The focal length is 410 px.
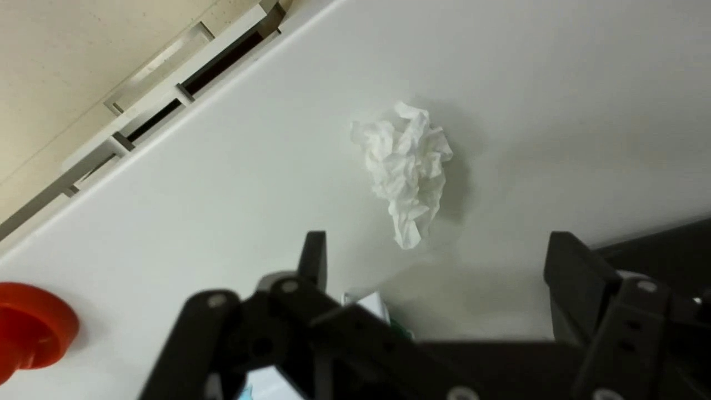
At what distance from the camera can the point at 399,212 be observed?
24.6cm

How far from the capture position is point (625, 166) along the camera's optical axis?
0.274 metres

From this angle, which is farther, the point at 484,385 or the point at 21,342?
the point at 21,342

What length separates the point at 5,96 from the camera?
1070 millimetres

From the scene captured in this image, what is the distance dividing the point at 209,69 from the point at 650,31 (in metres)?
0.593

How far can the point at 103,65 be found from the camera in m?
1.046

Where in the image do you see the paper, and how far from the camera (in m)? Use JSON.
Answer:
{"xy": [408, 167], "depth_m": 0.235}

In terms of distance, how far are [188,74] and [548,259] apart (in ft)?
2.063

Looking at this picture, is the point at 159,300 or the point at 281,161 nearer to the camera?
the point at 281,161

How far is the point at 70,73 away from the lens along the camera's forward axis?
3.443 ft

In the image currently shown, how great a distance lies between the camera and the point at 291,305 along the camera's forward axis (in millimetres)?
107

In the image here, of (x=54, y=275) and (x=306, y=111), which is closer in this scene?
(x=306, y=111)

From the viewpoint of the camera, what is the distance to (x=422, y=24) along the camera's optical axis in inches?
8.41

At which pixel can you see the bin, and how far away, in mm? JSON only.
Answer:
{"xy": [669, 250], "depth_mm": 279}

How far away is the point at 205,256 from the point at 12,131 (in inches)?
47.61

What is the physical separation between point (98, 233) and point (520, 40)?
0.941 ft

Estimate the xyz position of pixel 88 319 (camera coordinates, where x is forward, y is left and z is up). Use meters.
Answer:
(0.314, 0.208, -0.091)

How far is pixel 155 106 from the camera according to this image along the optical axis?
67.2cm

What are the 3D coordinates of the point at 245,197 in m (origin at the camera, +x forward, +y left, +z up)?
(0.264, 0.074, 0.002)
